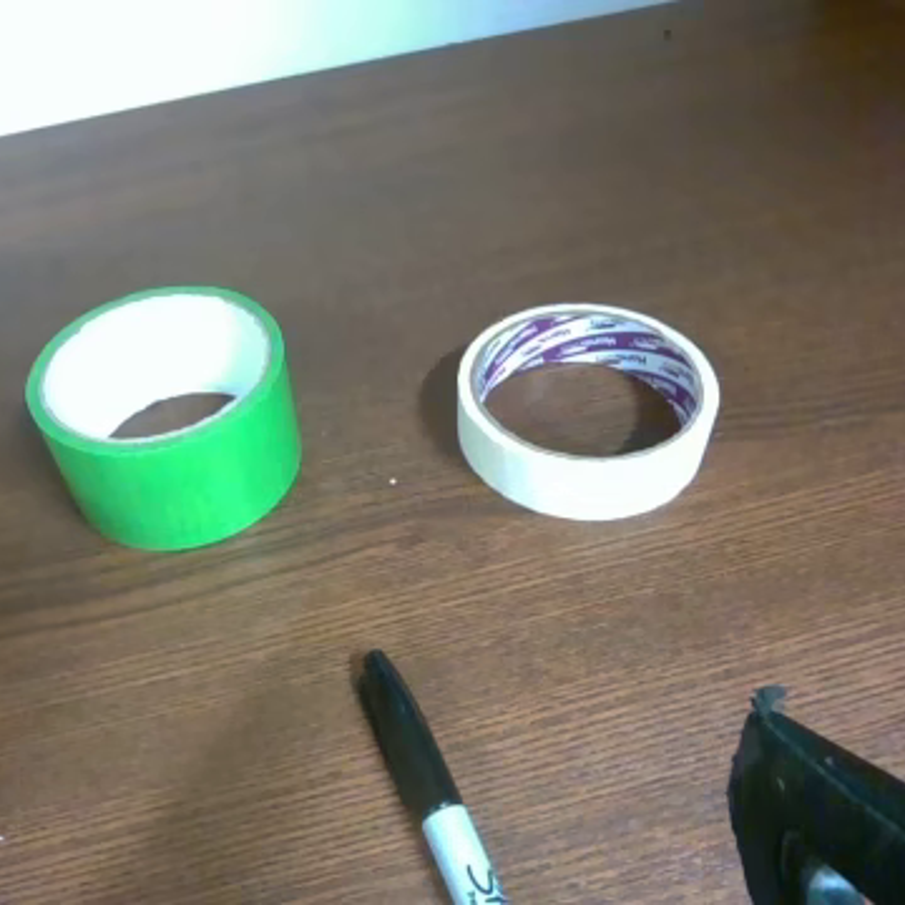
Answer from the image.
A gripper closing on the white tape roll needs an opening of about 0.086 m.
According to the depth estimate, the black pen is 0.216 m from the camera.
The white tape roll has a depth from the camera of 0.269 m.
